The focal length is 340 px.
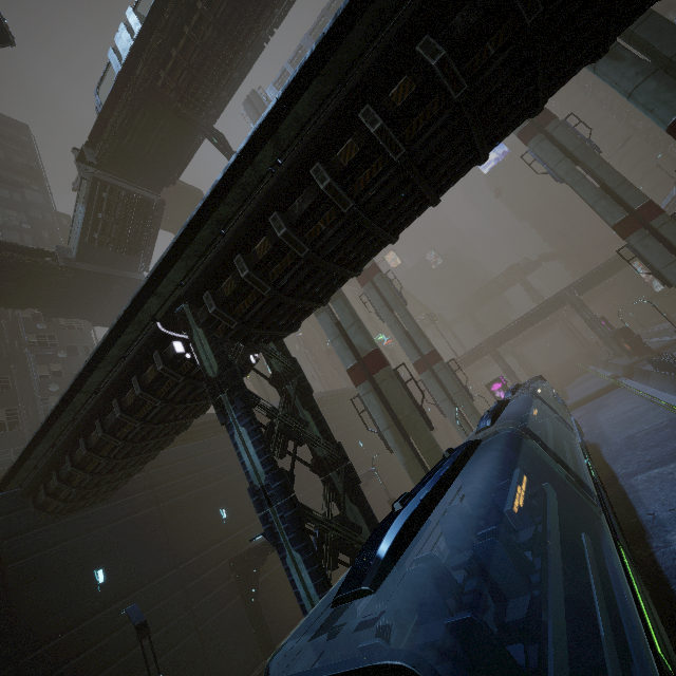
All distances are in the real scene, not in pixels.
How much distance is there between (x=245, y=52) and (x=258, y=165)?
58.3 feet

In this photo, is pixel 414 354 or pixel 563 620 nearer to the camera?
pixel 563 620

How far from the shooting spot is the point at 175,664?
14.6 metres

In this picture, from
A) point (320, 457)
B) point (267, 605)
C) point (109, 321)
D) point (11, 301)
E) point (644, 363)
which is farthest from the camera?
point (644, 363)

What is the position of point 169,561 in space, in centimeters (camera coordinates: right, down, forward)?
(-842, 1116, 1689)

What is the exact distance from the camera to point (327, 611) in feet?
22.5

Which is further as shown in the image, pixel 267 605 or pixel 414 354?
pixel 414 354

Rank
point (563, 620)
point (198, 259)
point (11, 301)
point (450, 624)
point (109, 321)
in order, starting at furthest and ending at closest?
1. point (109, 321)
2. point (11, 301)
3. point (198, 259)
4. point (563, 620)
5. point (450, 624)

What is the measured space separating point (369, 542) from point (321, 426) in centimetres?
614

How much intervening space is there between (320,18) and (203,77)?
24428 mm

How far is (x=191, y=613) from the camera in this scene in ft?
53.6

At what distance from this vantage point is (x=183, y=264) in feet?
27.9

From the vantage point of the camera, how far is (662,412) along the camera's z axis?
2231cm

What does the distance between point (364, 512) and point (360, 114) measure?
9.48 meters

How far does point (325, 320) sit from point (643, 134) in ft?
233

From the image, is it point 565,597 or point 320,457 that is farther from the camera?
point 320,457

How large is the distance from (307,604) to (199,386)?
6388 mm

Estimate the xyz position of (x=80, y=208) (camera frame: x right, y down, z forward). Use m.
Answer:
(-17.56, -8.83, 23.08)

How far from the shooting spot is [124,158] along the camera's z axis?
2191 cm

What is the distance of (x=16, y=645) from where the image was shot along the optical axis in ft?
39.7

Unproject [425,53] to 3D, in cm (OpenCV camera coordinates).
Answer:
(145, -472, 561)

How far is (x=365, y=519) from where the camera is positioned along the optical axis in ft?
30.6

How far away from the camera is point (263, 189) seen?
7.29m
